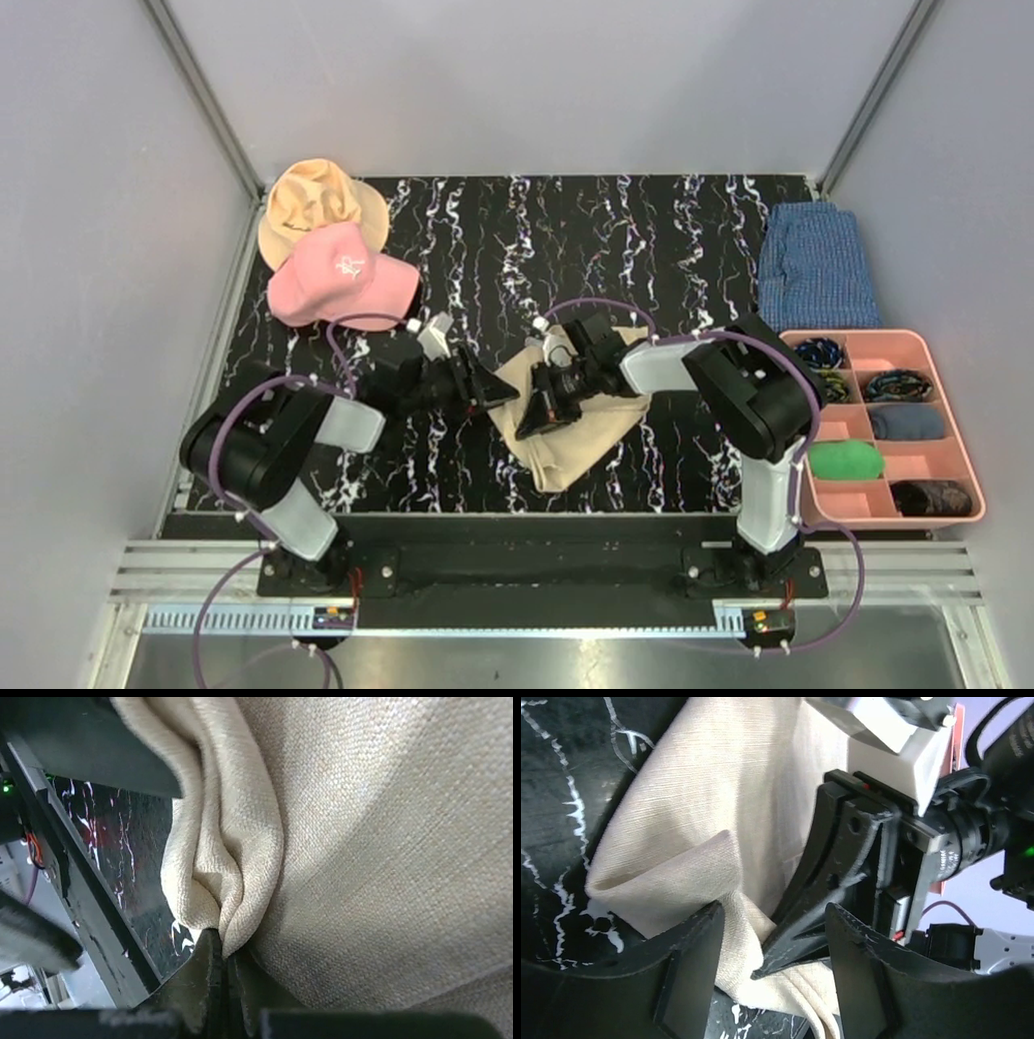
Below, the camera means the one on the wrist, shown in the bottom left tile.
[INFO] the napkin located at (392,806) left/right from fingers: right: 3.2 cm
